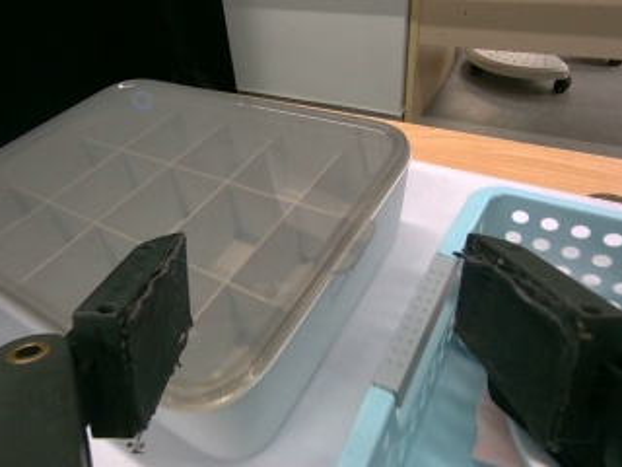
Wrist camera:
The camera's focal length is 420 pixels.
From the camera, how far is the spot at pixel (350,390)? About 25 cm.
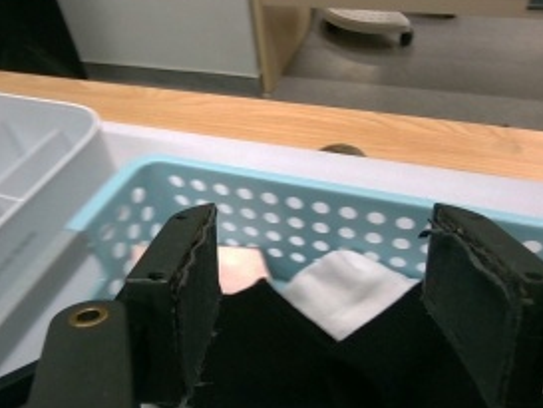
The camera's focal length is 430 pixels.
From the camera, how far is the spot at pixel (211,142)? About 41 cm.
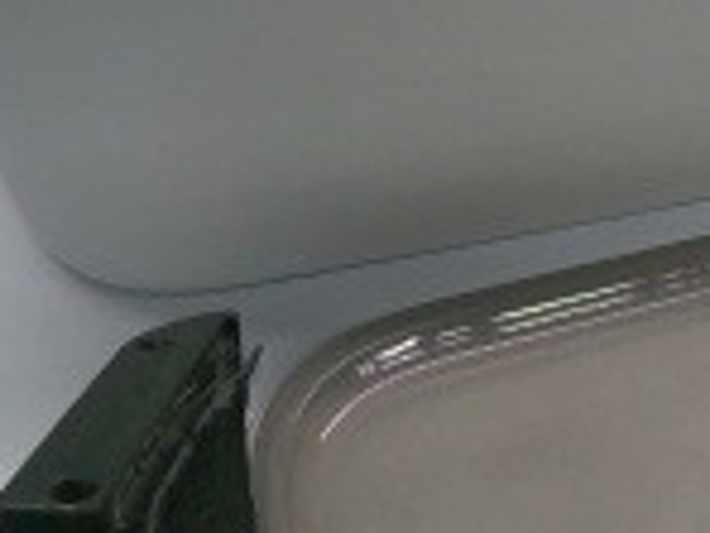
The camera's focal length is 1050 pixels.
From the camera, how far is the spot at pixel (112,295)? About 18 cm.
